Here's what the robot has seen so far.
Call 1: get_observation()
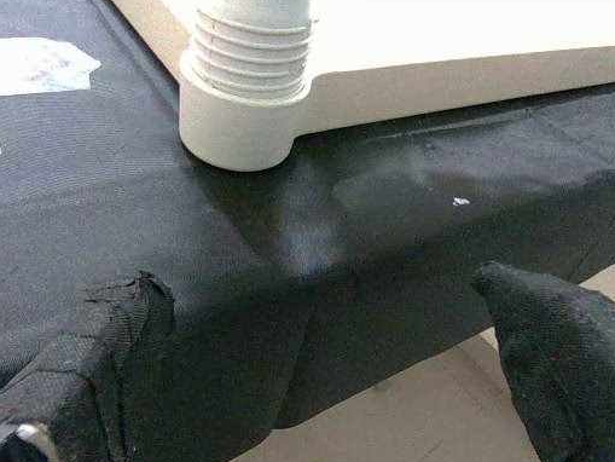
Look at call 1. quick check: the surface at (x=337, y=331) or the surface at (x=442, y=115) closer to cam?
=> The surface at (x=337, y=331)
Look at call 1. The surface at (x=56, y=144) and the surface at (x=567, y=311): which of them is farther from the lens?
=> The surface at (x=56, y=144)
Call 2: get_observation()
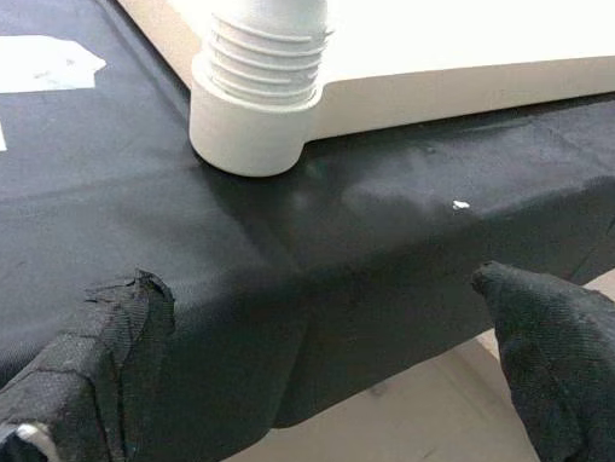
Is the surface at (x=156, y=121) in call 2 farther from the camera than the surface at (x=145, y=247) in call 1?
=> Yes
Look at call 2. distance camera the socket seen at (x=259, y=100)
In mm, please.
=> About 186mm
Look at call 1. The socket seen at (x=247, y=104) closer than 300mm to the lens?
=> Yes
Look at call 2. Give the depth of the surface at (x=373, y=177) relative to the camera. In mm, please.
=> About 233mm
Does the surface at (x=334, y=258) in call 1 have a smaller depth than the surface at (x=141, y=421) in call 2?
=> No
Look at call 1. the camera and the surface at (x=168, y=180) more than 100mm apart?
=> Yes
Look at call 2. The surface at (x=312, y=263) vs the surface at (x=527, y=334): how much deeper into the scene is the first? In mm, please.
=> About 95mm
